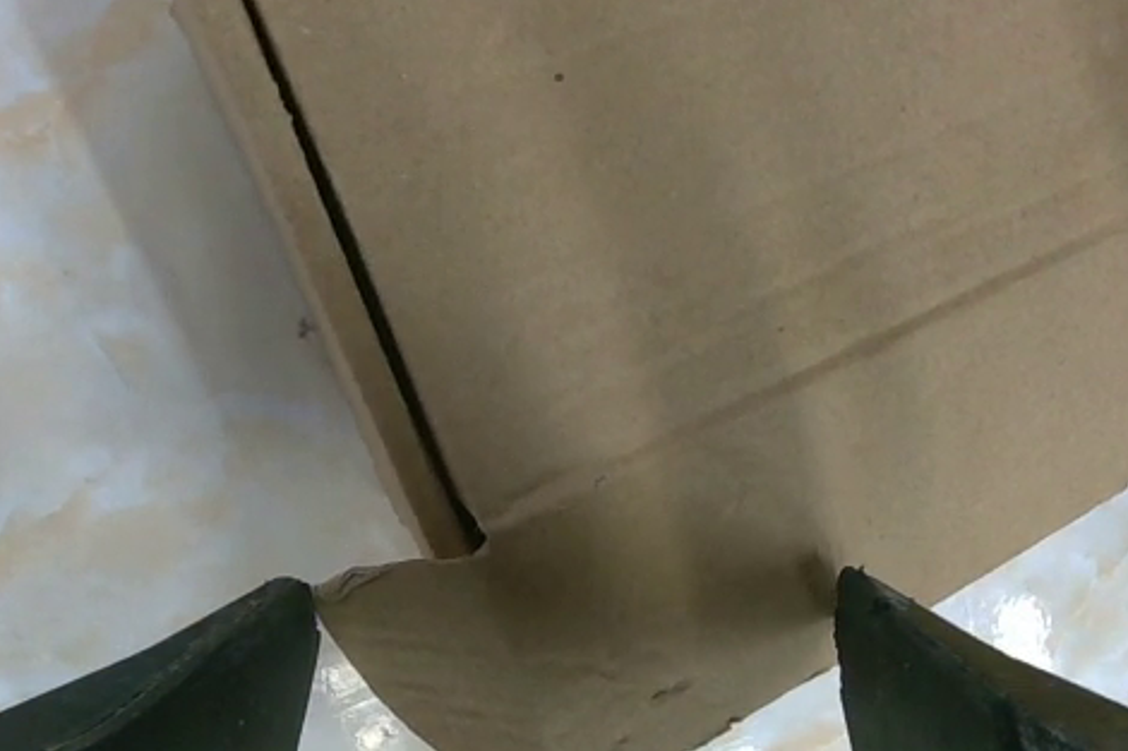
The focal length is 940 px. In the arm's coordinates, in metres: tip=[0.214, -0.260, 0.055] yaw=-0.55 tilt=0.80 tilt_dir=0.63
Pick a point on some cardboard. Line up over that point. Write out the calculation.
Cardboard: at (783, 243)
Spot straight below the gripper: (570, 599)
Gap right in the picture ≈ 0.027 m
Gap up in the picture ≈ 0.054 m
Picture right, in the arm's axes = (cos(yaw), sin(yaw)) = (cos(-0.55), sin(-0.55)) = (0.853, -0.523)
Picture up, in the arm's axes = (-sin(yaw), cos(yaw)) = (0.523, 0.853)
Move = gap right × picture right + gap up × picture up = 0.027 × (0.853, -0.523) + 0.054 × (0.523, 0.853) = (0.051, 0.032) m
Target = tip + move = (0.214, -0.260) + (0.051, 0.032) = (0.265, -0.228) m
Distance to move = √(0.051² + 0.032²) = 0.060 m
Lined up already (within 0.02 m)? 0.060 ≥ 0.02, so no
